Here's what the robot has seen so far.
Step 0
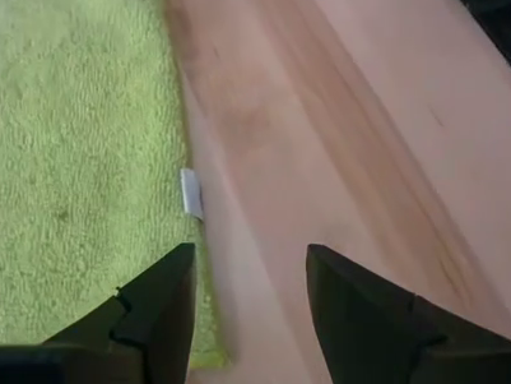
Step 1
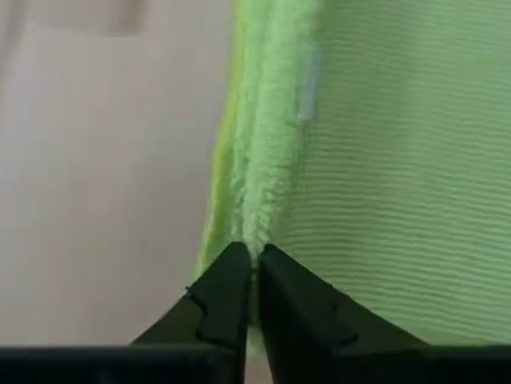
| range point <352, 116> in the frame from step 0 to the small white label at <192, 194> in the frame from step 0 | 3in |
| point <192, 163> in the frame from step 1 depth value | 5in |
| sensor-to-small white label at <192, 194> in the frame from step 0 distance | 7in |
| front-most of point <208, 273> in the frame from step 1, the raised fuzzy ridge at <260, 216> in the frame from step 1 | point <208, 273> in the frame from step 1 |
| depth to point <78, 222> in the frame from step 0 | 6in |
